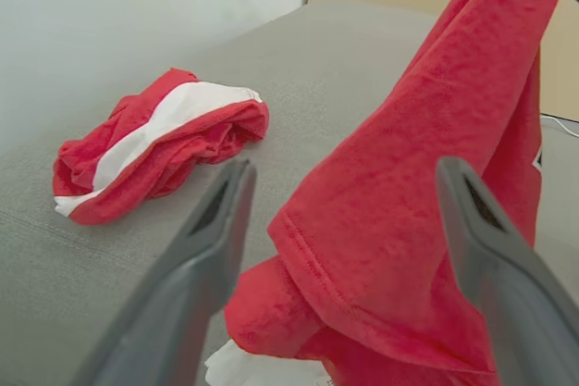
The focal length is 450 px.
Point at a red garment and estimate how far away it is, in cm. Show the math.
Position in the image: (183, 124)
Endpoints: (54, 199), (244, 88)
Span in pixels = √((244 − 54)² + (199 − 88)²) = 220 px
True span ≈ 21.1 cm
Depth = focal length × true span / span in pixels = 450 × 21.1 / 220 = 43.2 cm
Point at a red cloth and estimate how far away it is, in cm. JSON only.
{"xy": [352, 303], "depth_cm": 21.7}
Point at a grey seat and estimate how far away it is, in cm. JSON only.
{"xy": [43, 272], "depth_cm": 40.6}
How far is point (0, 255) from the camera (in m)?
0.419
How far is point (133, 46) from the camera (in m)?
0.937
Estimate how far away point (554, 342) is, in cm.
6.3
